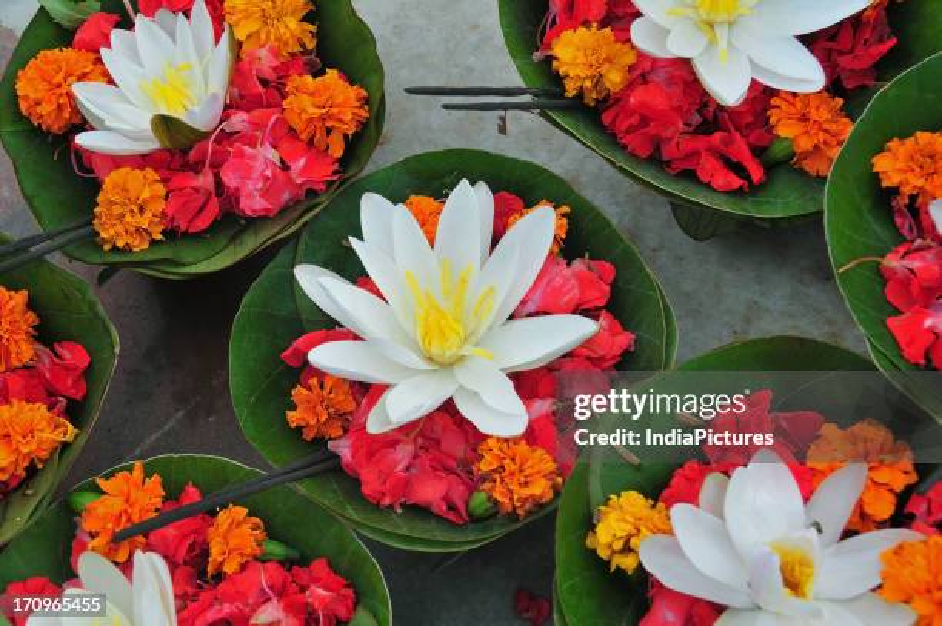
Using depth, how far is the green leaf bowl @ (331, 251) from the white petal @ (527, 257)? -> Approx. 11.0 cm
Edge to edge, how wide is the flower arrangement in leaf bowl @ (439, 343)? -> Approx. 18.2 cm
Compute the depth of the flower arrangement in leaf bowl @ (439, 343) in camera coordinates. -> Approx. 64.0 cm
